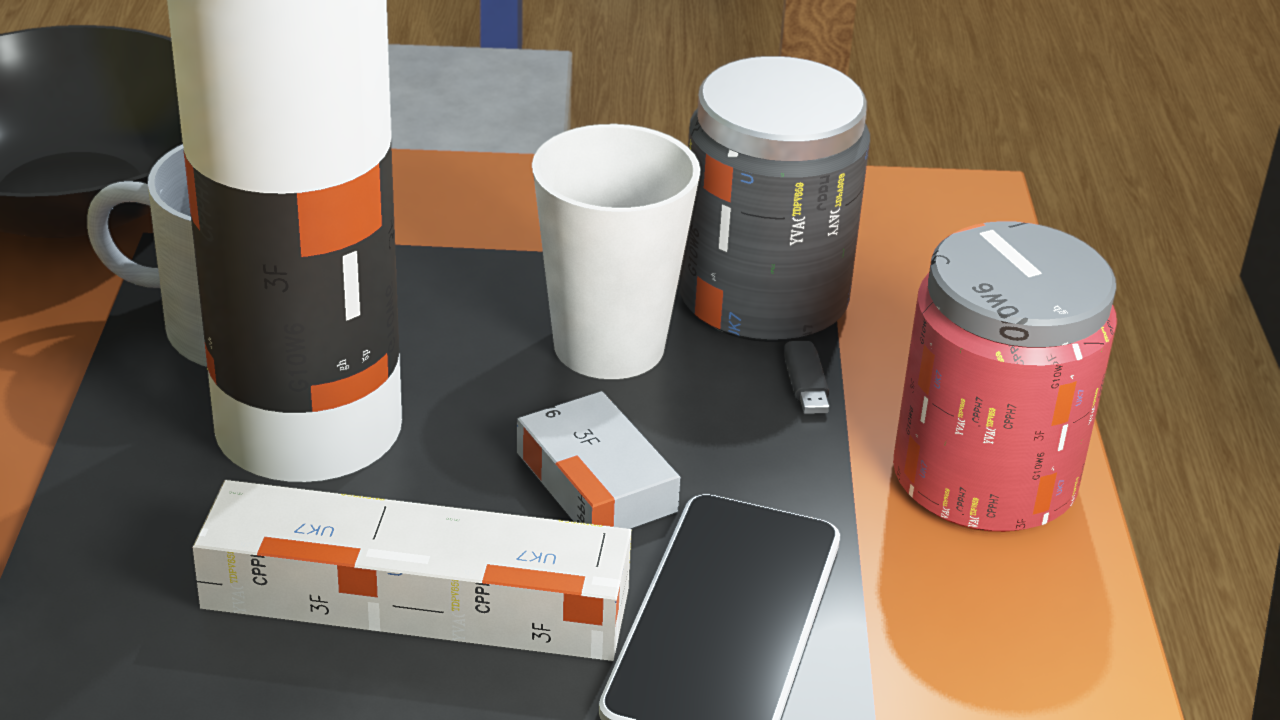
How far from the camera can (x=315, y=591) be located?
32.58 inches

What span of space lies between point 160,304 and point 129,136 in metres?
0.16

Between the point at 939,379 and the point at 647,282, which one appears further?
the point at 647,282

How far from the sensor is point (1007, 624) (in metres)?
0.86

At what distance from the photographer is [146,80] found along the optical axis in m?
1.14

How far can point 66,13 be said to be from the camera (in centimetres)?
323.2

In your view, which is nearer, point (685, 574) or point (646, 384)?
point (685, 574)

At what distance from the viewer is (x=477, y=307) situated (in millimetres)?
1029

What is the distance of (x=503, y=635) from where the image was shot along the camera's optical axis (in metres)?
0.83

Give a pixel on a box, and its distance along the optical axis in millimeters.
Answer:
(597, 464), 897 millimeters

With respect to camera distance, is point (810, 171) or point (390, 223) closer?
point (390, 223)

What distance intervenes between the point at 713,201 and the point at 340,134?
22.5cm

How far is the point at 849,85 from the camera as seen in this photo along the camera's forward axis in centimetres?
98.5

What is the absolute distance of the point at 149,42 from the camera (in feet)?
3.73

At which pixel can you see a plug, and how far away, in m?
(806, 376), 0.978 m

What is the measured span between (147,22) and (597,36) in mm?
727

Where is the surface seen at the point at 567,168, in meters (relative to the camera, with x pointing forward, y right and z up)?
(0.975, -0.035, 0.094)

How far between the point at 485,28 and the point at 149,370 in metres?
1.94

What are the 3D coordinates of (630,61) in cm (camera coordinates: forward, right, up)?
(317.9, -1.5, 47.6)
